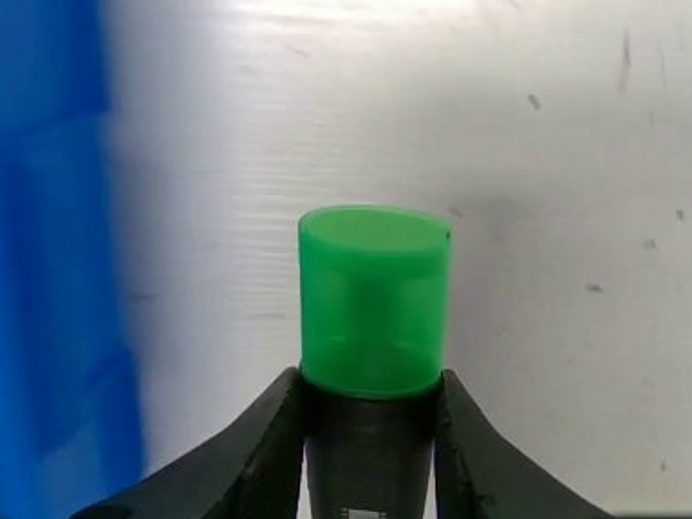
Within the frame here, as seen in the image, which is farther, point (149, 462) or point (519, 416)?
point (149, 462)

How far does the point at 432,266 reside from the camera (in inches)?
5.06

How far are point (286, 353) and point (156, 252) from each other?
55 millimetres

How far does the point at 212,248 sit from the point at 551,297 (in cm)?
11.3

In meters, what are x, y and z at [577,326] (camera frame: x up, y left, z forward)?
(-0.022, -0.077, 0.229)

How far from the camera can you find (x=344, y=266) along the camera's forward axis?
0.412 ft

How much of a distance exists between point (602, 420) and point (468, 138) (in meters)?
0.109

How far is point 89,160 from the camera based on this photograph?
0.700 feet

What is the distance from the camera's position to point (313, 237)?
0.426ft

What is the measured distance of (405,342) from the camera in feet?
0.425

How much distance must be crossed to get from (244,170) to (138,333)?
0.230 feet

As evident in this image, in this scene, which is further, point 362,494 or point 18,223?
point 18,223

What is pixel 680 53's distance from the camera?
202 millimetres

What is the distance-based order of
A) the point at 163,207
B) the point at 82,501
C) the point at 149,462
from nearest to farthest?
the point at 82,501, the point at 163,207, the point at 149,462

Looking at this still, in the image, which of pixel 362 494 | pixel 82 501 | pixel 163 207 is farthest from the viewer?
pixel 163 207

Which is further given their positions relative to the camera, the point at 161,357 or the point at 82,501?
the point at 161,357

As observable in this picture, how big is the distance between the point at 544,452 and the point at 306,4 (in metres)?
0.168

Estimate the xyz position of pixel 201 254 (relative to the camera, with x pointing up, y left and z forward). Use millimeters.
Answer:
(1, 47, 238)

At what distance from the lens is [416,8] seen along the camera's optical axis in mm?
208

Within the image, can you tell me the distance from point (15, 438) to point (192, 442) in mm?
98

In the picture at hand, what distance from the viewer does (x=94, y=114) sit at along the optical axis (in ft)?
0.709

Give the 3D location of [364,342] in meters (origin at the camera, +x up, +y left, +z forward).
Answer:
(-0.015, -0.003, 0.129)

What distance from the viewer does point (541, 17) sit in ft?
0.669
